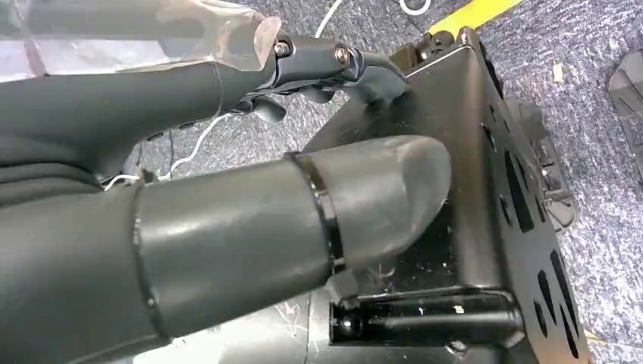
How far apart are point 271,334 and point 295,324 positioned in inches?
0.44

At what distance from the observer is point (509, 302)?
0.264 ft

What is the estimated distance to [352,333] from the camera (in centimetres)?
9.9

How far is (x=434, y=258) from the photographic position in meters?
0.09

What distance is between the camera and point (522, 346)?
78mm

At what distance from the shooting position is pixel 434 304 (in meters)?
0.09

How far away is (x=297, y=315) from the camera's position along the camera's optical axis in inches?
4.29

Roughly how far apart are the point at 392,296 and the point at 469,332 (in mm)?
21

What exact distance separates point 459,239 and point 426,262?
0.01 m

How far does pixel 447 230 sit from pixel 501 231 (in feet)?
0.05

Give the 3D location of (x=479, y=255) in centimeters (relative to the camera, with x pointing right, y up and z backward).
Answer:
(3.8, -1.7, -8.3)

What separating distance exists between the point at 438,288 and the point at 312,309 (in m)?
0.04

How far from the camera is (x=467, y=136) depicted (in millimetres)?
110

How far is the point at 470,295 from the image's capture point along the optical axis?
8.3 centimetres

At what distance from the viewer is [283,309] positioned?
11.4cm

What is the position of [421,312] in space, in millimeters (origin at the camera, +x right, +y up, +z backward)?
(26, -36, -93)

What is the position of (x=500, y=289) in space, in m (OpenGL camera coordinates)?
(0.042, -0.025, -0.080)
